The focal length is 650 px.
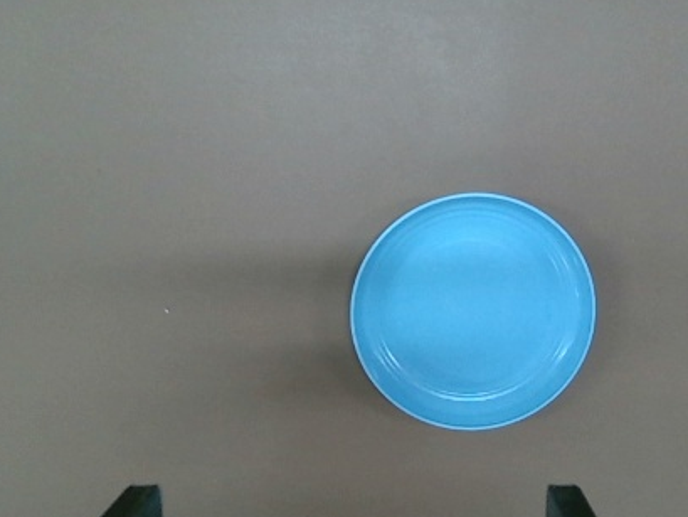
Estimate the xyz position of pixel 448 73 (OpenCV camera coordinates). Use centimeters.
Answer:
(8.2, -14.6, 50.8)

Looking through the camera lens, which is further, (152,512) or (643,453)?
(643,453)

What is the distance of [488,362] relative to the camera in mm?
538

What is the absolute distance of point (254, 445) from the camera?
57.1cm

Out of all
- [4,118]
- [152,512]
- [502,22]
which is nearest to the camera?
[152,512]

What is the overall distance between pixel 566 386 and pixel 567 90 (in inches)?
9.79

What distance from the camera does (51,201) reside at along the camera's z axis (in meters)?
0.543

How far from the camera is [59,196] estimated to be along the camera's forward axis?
0.542 meters

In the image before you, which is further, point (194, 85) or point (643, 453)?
point (643, 453)

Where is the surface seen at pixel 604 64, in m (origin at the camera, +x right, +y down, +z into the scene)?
(0.207, -0.154, 0.500)

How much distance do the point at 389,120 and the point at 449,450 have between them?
0.286 metres

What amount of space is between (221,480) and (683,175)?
1.541 ft

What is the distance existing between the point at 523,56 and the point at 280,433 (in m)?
0.373

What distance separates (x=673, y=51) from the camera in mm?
495

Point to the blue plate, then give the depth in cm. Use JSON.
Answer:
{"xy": [473, 310], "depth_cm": 53.3}

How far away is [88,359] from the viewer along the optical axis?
1.856 feet

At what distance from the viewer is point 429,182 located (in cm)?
52.4

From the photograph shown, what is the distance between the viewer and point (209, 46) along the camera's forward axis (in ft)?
1.688
